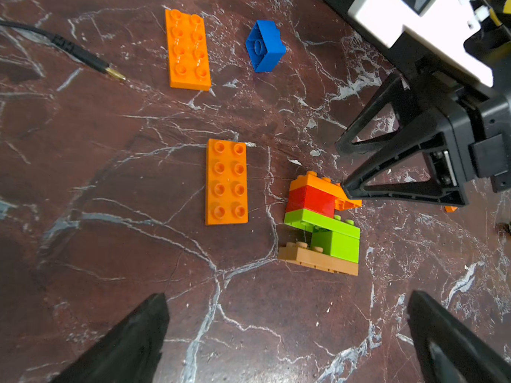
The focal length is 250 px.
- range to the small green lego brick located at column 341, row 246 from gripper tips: 13.8 centimeters
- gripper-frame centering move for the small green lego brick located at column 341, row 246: 4.9 centimeters to the right / 7.6 centimeters down
